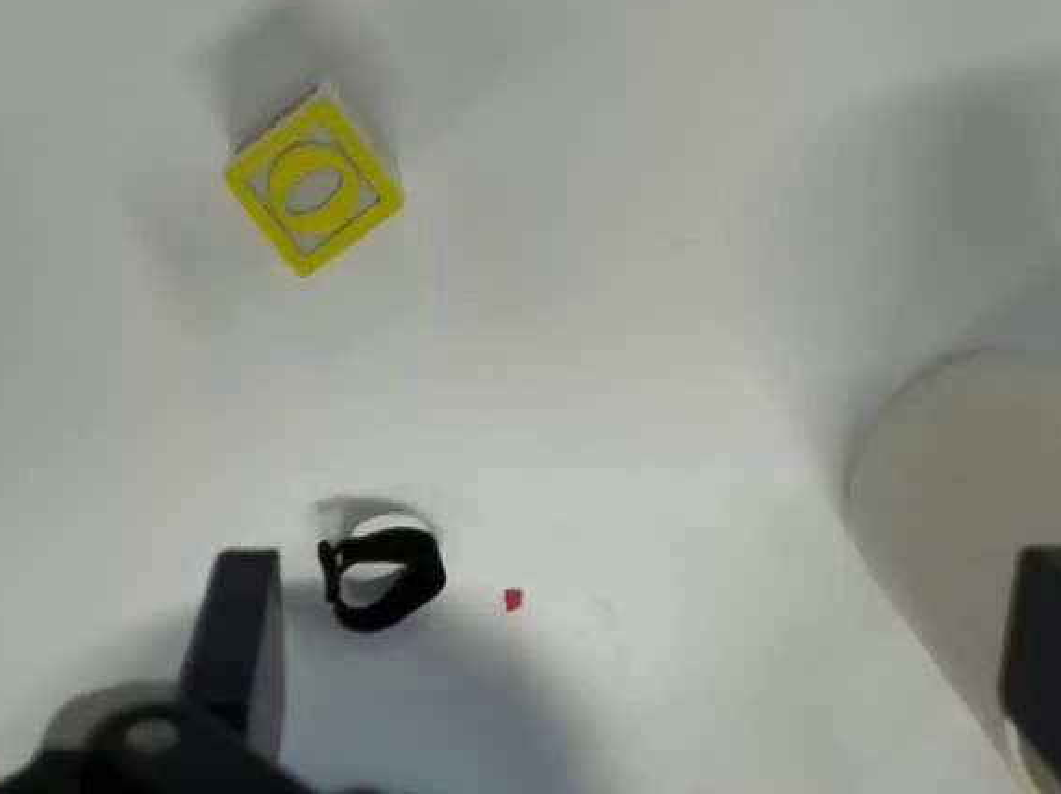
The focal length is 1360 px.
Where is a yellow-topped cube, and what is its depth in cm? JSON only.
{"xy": [310, 180], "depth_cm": 30.2}
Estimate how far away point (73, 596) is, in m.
0.38
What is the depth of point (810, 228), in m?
0.34
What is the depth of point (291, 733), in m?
0.40
